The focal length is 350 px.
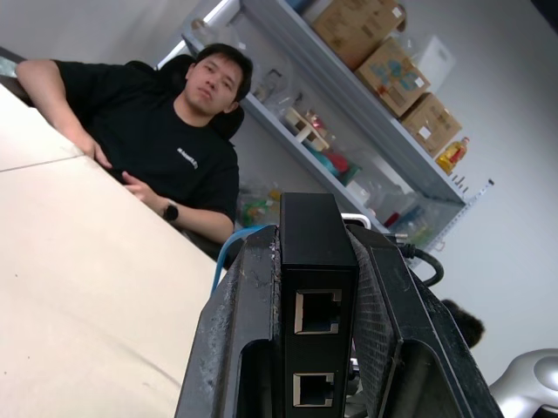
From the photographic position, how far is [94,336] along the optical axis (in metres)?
0.283

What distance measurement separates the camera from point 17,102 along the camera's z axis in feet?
1.867

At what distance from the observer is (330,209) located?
0.097m

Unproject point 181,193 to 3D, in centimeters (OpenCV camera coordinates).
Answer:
(-27.6, -5.0, 97.6)

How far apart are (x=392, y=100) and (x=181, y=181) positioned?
101.1 centimetres

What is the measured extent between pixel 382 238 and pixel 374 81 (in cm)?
154.7

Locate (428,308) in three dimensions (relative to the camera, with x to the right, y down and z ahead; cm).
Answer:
(2.8, 1.9, 6.4)

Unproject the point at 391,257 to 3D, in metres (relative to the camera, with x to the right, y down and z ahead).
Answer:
(0.024, 0.010, 0.074)

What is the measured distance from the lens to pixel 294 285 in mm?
76

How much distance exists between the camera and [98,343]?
279 millimetres

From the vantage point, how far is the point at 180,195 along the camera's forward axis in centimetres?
97.5

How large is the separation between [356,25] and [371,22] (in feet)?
0.208

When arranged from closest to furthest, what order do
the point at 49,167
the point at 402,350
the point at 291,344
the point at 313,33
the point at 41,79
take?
the point at 402,350 < the point at 291,344 < the point at 49,167 < the point at 41,79 < the point at 313,33

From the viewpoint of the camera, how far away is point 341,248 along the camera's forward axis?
8.0 cm

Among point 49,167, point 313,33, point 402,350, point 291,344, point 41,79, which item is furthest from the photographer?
point 313,33

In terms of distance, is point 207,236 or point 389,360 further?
point 207,236

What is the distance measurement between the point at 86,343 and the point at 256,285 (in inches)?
10.51

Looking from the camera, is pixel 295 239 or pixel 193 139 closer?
pixel 295 239

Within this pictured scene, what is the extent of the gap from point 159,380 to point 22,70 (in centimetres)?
90.9

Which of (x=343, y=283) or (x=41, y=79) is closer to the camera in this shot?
(x=343, y=283)

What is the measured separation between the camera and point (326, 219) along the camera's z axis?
0.093 meters

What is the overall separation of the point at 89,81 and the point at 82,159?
0.416 metres

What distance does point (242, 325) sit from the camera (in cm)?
6.2
